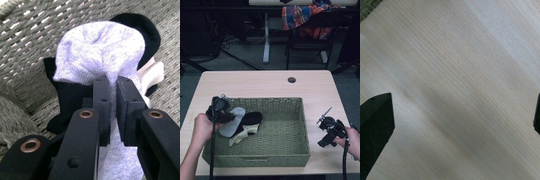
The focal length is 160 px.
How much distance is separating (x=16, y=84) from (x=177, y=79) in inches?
8.72

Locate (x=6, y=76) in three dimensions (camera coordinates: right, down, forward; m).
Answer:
(-0.097, -0.016, 0.196)

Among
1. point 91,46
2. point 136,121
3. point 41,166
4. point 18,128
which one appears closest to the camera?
point 41,166

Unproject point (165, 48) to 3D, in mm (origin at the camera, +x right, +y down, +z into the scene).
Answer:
(111, -61, 233)

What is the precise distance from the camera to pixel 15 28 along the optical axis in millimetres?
148

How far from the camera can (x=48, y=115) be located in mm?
222

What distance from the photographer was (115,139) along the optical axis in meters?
0.11

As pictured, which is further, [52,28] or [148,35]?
[148,35]

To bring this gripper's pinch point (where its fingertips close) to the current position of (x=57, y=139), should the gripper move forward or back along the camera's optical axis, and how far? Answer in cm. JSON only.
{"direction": "back", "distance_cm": 3.8}

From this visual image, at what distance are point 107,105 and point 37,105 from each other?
162 millimetres

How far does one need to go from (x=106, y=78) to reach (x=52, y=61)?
0.385 feet

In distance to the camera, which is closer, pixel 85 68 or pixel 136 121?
pixel 136 121

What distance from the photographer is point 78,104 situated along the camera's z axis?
7.72 inches

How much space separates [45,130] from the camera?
21.8 cm

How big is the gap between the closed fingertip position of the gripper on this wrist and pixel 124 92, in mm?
20

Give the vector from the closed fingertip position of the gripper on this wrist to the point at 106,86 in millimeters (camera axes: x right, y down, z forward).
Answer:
(-7, -4, -9)

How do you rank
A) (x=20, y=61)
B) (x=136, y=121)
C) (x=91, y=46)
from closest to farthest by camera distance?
(x=136, y=121)
(x=91, y=46)
(x=20, y=61)

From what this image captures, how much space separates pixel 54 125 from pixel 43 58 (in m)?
0.09

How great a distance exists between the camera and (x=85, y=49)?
0.438 ft

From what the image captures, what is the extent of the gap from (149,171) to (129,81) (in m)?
0.06

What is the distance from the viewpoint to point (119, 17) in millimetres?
217

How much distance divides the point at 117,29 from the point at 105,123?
3.42 inches

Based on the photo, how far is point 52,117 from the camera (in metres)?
0.22

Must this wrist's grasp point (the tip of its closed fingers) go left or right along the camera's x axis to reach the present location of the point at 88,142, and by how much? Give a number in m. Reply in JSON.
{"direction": "left", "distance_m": 0.018}

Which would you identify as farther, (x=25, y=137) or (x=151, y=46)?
(x=151, y=46)

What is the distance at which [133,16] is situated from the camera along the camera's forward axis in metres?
0.21

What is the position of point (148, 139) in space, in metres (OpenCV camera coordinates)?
(0.025, 0.021, 0.067)
